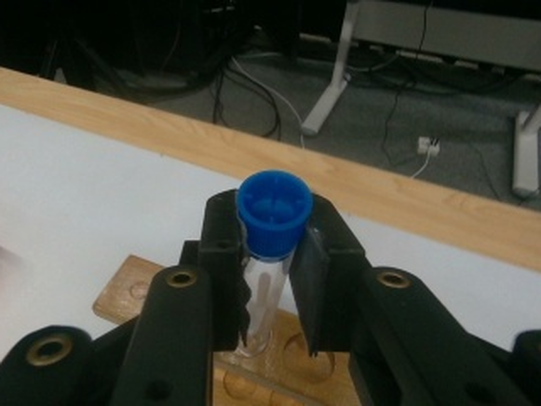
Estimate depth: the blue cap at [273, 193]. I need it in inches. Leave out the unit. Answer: 3.6
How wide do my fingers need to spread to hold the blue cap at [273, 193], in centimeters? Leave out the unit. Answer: 1.6
